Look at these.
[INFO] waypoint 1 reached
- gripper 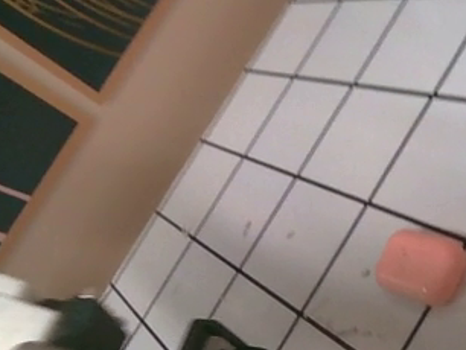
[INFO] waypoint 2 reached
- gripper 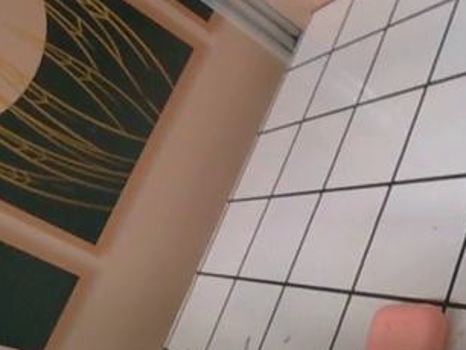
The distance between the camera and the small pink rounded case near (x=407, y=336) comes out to 375 mm.
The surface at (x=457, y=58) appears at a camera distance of 516 mm.
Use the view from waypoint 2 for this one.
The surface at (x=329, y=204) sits 569 mm from the camera.
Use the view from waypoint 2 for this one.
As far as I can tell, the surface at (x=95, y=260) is 768 mm from the camera.
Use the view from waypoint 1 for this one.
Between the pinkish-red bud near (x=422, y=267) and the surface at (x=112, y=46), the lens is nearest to the pinkish-red bud near (x=422, y=267).
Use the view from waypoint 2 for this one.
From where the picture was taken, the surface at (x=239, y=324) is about 597 mm away.
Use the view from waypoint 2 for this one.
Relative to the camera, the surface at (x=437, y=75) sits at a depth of 530 mm.
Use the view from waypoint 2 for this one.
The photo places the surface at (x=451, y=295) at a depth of 387 mm.
